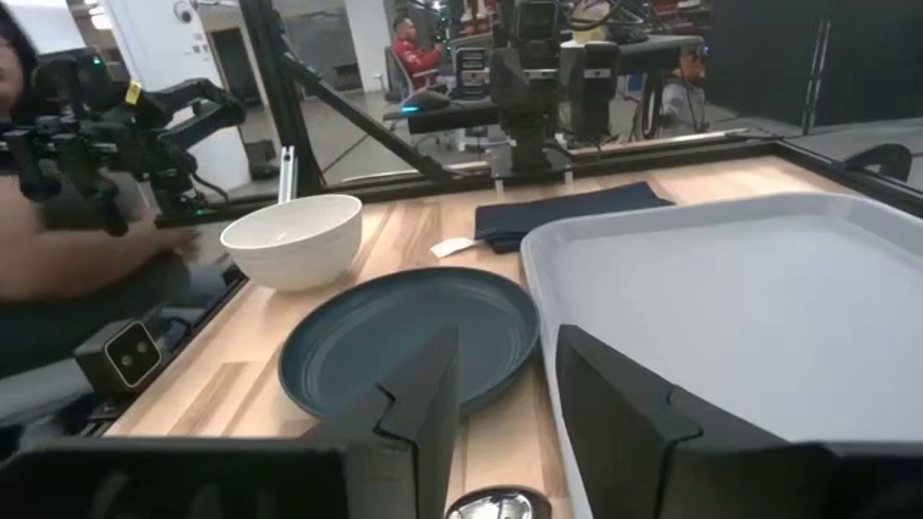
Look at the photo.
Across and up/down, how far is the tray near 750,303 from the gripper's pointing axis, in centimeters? The in-plane displacement from the gripper axis to the tray near 750,303 amounts to 22.3 centimeters to the right and 11.0 centimeters down.
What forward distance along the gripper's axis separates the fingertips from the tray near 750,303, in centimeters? The along-axis distance from the fingertips to the tray near 750,303 works out to 24.9 centimeters.
